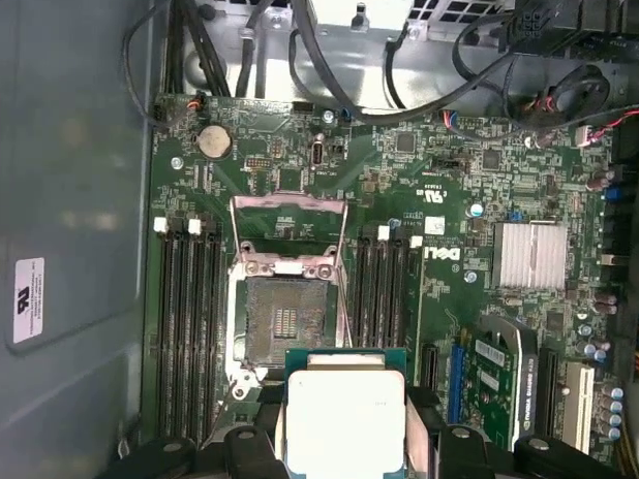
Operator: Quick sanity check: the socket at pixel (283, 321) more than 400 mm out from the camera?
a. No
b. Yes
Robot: a.
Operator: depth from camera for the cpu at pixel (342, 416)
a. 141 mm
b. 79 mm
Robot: a.
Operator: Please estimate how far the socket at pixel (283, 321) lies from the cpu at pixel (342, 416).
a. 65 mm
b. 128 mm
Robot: b.
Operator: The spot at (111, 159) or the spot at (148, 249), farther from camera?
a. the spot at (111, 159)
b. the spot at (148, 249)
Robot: b.
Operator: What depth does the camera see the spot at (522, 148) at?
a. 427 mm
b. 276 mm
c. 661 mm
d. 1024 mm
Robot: b.
